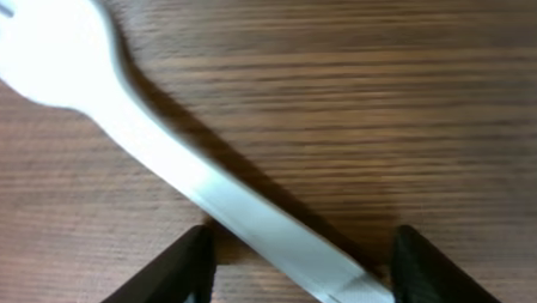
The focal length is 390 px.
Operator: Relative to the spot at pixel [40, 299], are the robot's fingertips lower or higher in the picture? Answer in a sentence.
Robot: The robot's fingertips are higher in the picture.
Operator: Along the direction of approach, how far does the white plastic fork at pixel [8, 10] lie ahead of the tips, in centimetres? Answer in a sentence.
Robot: To be level with the white plastic fork at pixel [8, 10], the gripper must still advance 1.8 centimetres.
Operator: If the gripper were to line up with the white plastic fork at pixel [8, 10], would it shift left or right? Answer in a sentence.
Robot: The white plastic fork at pixel [8, 10] lies to the gripper's left.
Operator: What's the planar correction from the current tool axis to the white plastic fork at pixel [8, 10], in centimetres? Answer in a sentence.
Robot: Move the gripper 6.7 centimetres to the left and 5.3 centimetres up.
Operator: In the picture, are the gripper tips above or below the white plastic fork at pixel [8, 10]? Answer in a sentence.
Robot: In the picture, the gripper tips are below the white plastic fork at pixel [8, 10].
